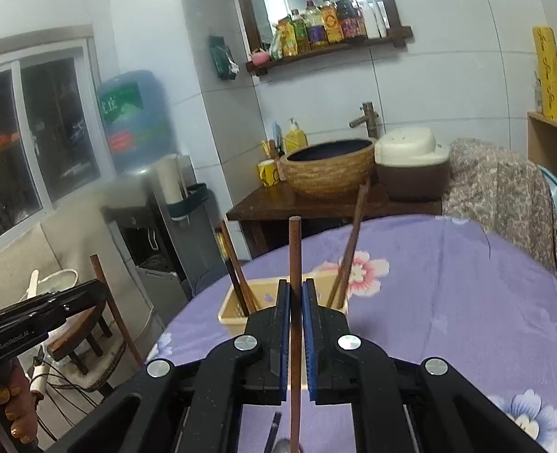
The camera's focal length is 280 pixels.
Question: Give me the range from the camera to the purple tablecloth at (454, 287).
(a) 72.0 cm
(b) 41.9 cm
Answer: (b)

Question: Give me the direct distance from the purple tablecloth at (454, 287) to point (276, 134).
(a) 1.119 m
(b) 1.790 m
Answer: (a)

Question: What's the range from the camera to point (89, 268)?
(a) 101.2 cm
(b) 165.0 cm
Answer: (a)

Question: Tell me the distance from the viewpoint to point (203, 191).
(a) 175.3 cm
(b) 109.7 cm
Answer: (b)

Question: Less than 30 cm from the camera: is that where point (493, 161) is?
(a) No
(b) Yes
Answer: (a)

